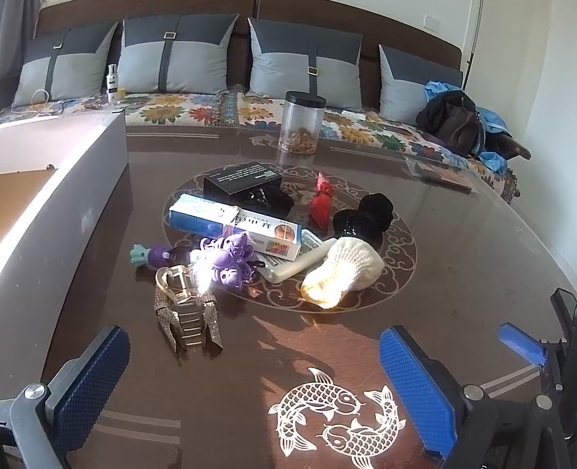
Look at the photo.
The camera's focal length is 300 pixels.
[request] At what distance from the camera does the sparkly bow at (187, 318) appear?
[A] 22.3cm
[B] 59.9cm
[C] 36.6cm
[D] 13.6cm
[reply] [A]
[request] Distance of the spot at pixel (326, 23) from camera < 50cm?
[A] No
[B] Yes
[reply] [A]
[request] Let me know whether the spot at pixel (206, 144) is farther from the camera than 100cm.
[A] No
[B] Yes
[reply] [A]
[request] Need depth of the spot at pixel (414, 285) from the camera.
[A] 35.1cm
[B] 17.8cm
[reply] [A]
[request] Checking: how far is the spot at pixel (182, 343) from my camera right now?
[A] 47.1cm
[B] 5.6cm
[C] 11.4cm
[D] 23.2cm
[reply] [D]
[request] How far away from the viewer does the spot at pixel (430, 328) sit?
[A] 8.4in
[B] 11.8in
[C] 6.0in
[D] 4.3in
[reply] [B]
